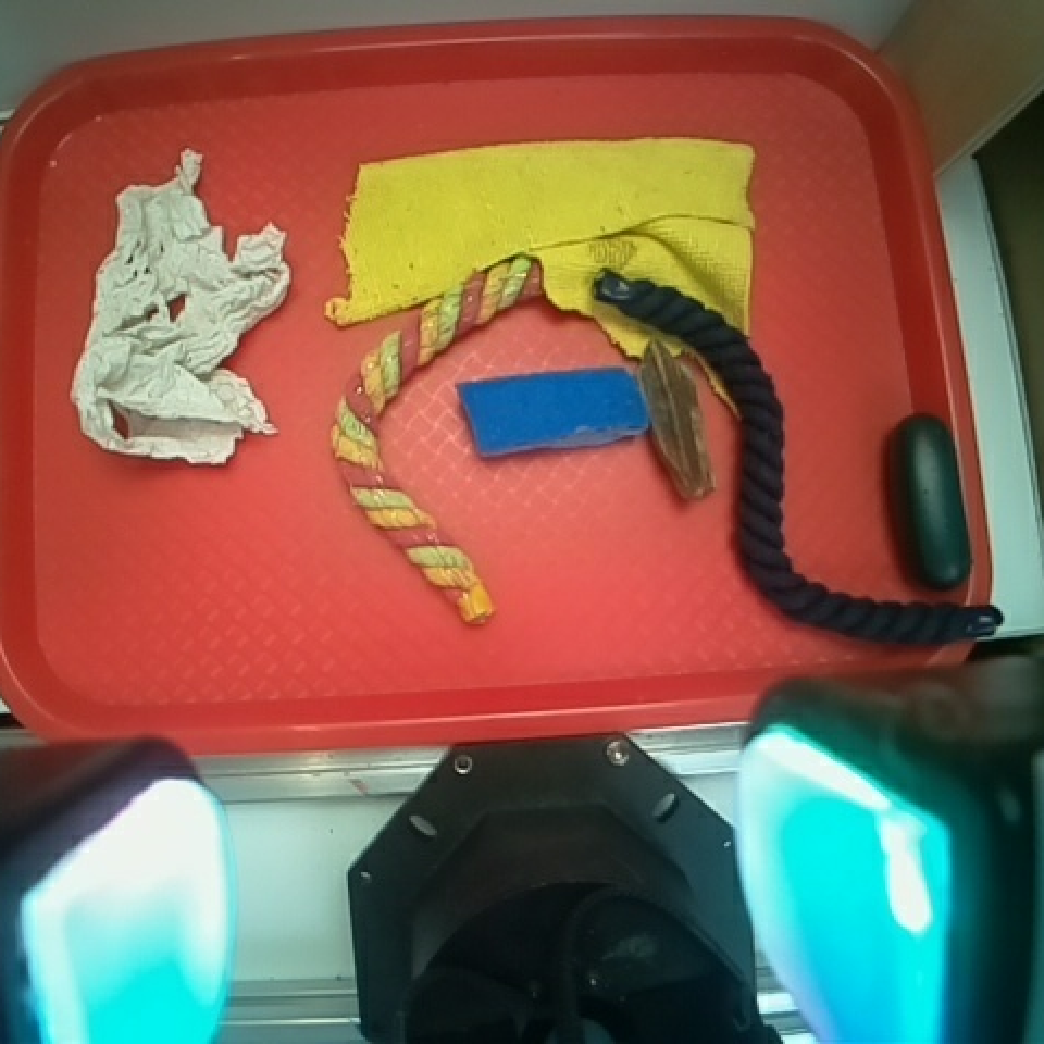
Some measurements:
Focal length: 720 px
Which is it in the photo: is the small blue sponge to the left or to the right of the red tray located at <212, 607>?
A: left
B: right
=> B: right
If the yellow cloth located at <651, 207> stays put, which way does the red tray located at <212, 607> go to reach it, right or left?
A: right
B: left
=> A: right
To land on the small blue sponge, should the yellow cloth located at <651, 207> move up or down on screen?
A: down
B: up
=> A: down
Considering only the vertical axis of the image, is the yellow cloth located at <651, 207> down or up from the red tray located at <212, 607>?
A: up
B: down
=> A: up
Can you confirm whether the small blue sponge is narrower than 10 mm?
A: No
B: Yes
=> A: No
